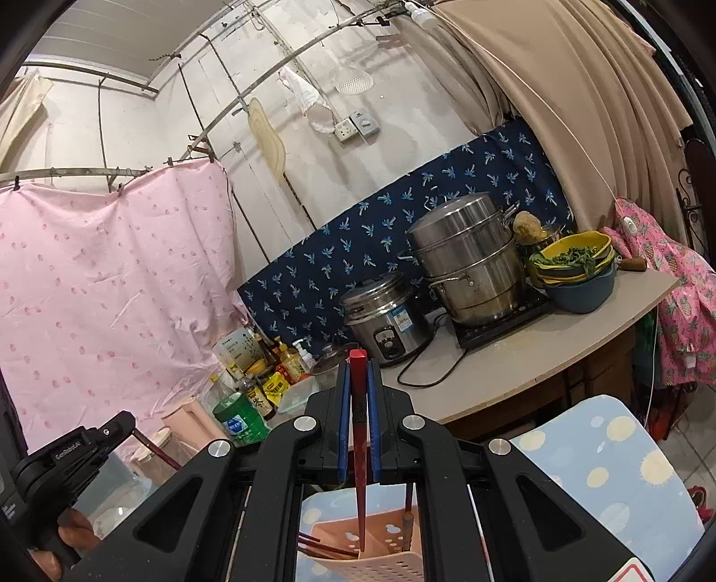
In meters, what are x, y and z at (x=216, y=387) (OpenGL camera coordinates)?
(-0.562, -0.340, -0.945)

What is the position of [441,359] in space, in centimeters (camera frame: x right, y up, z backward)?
(23.3, -16.8, -75.8)

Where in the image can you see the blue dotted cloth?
[618,474]

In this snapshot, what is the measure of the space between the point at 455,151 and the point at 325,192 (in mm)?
578

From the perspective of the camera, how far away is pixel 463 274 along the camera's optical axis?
2.134ft

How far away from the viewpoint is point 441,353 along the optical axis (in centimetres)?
80.3

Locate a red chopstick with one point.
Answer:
(359, 447)

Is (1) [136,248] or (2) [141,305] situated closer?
(2) [141,305]

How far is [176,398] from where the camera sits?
74.1cm

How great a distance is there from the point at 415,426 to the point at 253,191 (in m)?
1.372

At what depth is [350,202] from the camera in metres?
1.141

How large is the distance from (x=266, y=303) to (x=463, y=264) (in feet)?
3.006

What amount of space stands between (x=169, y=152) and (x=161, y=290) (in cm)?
98.5

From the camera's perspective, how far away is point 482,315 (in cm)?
69.3

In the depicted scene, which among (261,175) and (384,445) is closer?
(384,445)

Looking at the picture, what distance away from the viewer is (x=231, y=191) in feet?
4.012

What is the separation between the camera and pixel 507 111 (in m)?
0.796

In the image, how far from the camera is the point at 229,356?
105.6 cm
